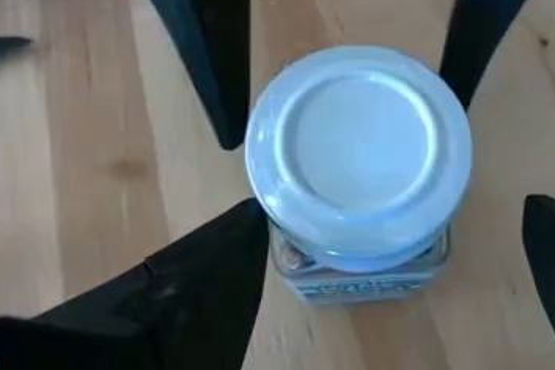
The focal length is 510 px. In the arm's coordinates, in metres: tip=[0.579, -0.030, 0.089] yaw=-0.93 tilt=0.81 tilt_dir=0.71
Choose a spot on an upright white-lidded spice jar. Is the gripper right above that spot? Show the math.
Upright white-lidded spice jar: pixel (360, 162)
Where the gripper would land: (395, 217)
Offset right in the picture ≈ -0.007 m
Offset up in the picture ≈ 0.006 m
Picture right, in the arm's axes = (cos(yaw), sin(yaw)) = (cos(-0.93), sin(-0.93)) = (0.598, -0.802)
Picture up, in the arm's axes = (-sin(yaw), cos(yaw)) = (0.802, 0.598)
Move = offset right * picture right + offset up * picture up = -0.007 * (0.598, -0.802) + 0.006 * (0.802, 0.598) = (0.001, 0.009) m
Target = tip + move = (0.579, -0.030) + (0.001, 0.009) = (0.580, -0.021) m
Distance to move = sqrt(0.001^2 + 0.009^2) = 0.009 m
Lined up (within 0.02 m)? 0.009 < 0.02, so yes
